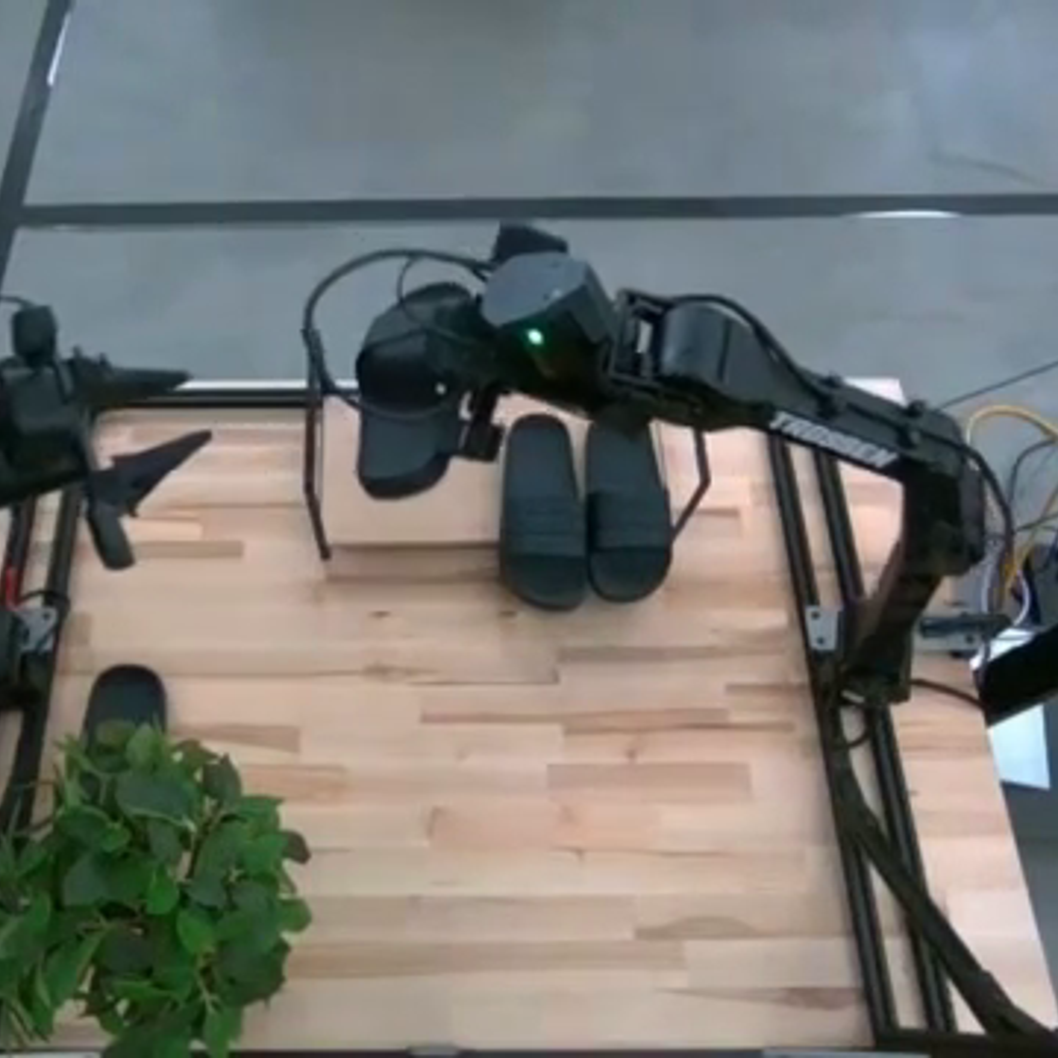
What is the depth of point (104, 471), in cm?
61.9
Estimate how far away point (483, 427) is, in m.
0.735
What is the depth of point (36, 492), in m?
0.625
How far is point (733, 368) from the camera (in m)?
0.600
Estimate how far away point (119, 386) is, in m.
0.650
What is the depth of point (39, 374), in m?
0.571
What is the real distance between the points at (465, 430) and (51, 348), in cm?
30.4
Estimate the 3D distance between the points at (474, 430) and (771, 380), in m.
0.221
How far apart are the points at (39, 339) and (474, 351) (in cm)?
29.9
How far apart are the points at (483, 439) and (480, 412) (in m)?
0.021
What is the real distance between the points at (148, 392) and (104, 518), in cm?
11.5
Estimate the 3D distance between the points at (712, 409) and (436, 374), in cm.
19.0
